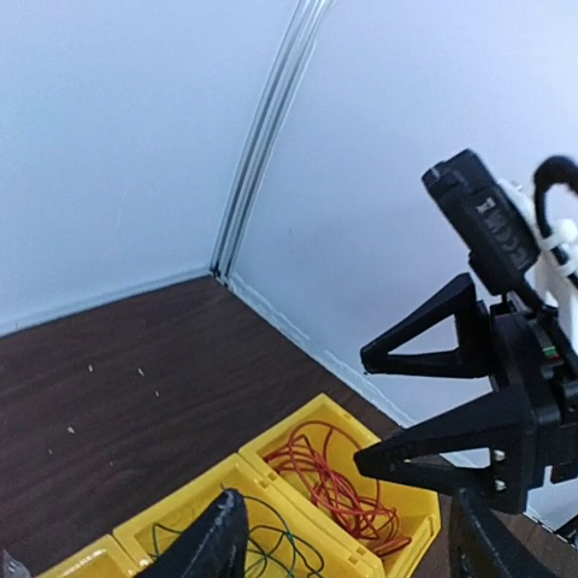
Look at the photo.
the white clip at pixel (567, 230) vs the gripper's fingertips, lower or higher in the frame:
Higher.
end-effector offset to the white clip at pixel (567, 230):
8.2 centimeters to the right / 5.5 centimeters up / 7.2 centimeters forward.
